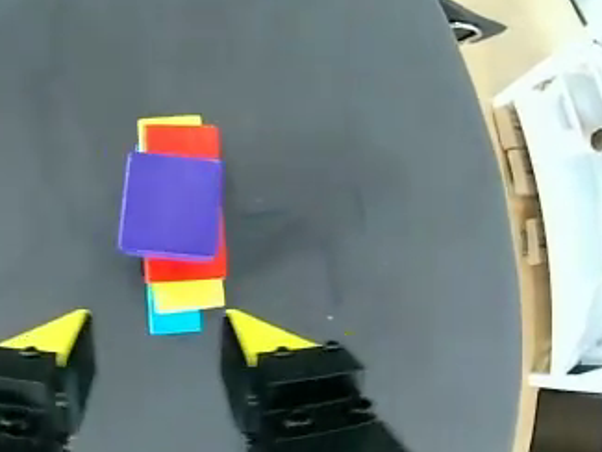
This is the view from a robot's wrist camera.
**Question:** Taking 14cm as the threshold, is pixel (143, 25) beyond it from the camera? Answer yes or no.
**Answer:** Yes

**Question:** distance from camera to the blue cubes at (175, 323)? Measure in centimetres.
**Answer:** Around 21.2cm

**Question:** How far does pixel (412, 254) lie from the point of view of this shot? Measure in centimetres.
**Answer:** Around 30.5cm

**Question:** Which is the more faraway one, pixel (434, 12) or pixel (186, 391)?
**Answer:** Pixel (434, 12)

